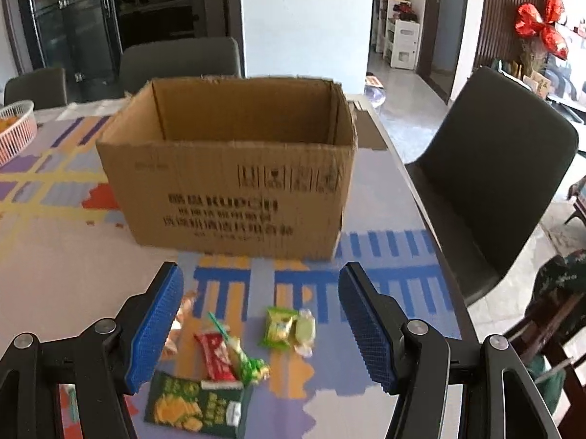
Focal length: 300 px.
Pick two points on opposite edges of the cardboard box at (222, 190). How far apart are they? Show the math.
Physical span ≈ 20.5 cm
Opposite edges: (219, 253), (230, 78)
Apparent span = √((230 − 219)² + (253 − 78)²) = 175 px
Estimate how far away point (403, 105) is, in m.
2.367
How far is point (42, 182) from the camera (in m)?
0.455
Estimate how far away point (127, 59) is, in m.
0.782
